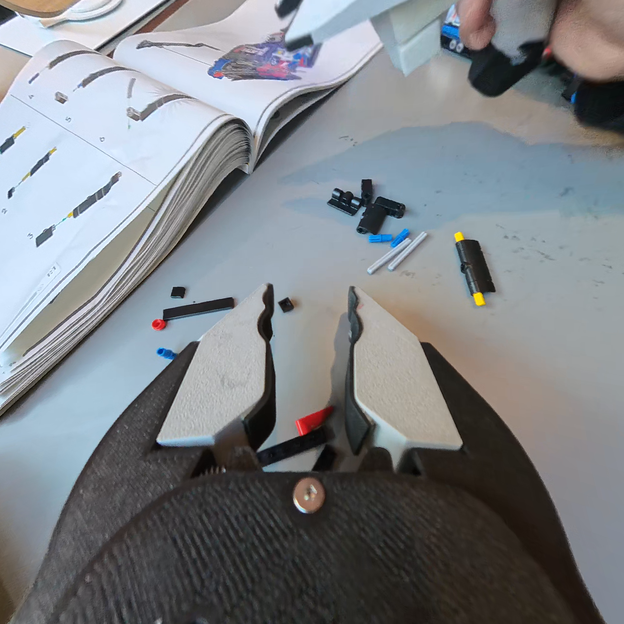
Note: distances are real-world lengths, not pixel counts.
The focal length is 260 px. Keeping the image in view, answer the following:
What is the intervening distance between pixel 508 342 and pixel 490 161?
152 millimetres

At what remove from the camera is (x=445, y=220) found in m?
0.194

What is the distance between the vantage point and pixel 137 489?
0.054 metres

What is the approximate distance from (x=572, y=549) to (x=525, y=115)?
307 mm

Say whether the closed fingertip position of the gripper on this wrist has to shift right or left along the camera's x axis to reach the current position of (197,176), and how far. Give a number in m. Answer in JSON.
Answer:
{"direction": "left", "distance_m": 0.080}

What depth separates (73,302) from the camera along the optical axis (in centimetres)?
16.5

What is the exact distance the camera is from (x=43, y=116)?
0.204m

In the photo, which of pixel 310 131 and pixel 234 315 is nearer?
pixel 234 315

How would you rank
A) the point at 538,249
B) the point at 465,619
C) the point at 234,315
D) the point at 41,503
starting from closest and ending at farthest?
the point at 465,619 < the point at 234,315 < the point at 41,503 < the point at 538,249

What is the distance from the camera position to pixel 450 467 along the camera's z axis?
58 millimetres

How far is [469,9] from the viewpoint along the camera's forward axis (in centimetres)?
15.3

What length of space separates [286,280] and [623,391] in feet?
0.674

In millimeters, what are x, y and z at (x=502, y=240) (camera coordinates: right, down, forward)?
(134, -50, 185)

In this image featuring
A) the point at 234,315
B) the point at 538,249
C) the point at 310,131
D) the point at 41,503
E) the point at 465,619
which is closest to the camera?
the point at 465,619

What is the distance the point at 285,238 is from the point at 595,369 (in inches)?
8.20

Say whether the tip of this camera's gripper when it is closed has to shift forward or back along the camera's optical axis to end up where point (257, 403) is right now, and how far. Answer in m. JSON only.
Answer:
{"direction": "back", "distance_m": 0.081}

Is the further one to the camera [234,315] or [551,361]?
[551,361]

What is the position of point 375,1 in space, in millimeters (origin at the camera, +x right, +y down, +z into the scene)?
(27, -133, 112)

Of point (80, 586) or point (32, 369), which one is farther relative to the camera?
point (32, 369)

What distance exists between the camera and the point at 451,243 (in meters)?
0.187

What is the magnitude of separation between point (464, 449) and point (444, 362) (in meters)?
0.029

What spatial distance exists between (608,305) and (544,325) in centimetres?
4.3

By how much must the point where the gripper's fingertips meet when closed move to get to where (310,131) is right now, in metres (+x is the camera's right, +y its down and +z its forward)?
(-0.001, -0.150, 0.087)

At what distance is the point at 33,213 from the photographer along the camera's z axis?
0.187 meters

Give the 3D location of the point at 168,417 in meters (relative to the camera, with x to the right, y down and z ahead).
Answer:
(-0.037, 0.027, 0.068)

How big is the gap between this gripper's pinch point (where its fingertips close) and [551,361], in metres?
0.147

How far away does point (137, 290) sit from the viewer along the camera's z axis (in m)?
0.189
